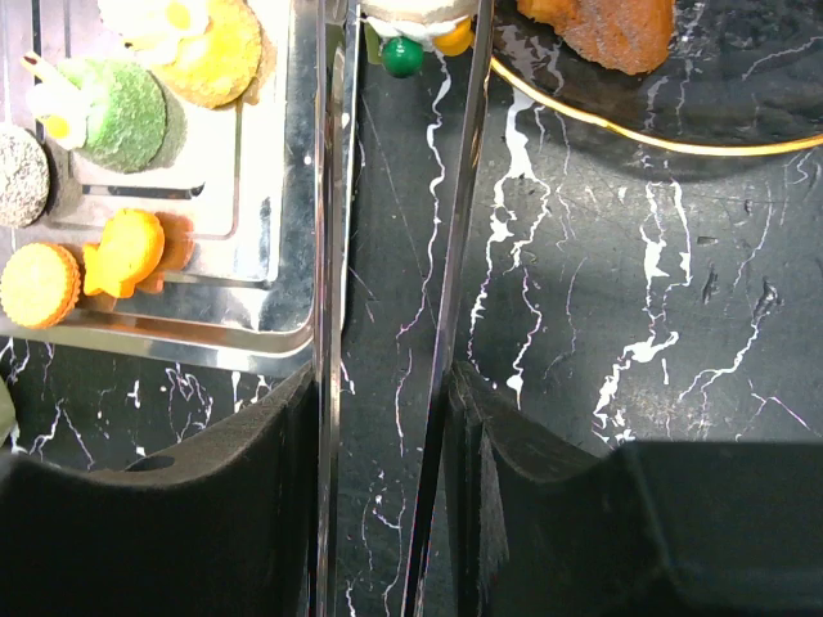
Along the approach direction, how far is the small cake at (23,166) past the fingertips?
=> I'd say 6.1 in.
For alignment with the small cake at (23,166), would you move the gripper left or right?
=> Looks like left.
